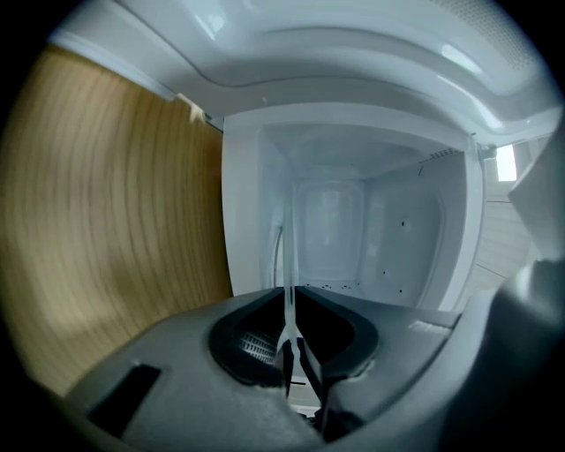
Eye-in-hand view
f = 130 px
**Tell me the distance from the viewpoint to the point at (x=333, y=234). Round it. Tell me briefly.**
The point at (x=333, y=234) is at a depth of 0.29 m.

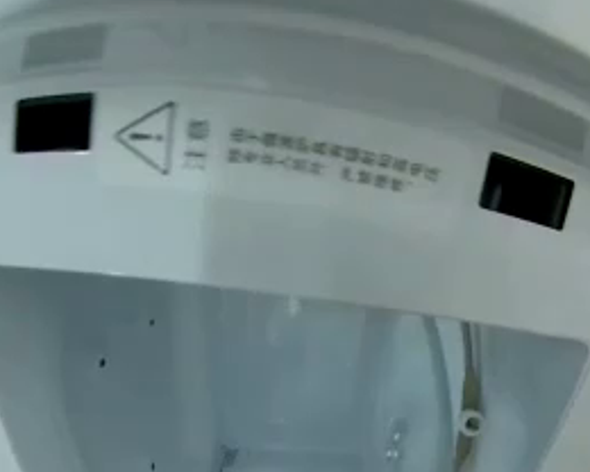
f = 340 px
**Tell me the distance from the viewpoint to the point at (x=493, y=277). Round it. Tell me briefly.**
The point at (x=493, y=277) is at a depth of 0.06 m.

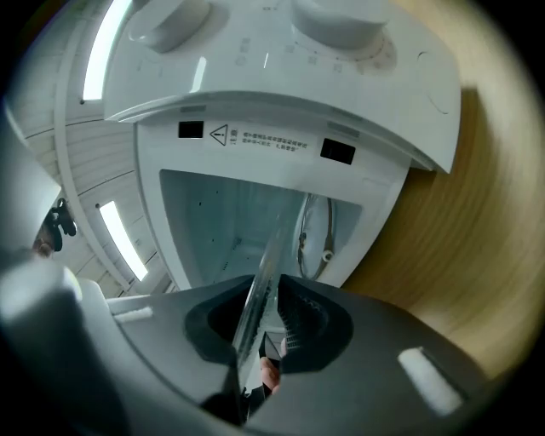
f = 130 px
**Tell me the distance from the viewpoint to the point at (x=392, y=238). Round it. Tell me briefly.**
The point at (x=392, y=238) is at a depth of 0.08 m.

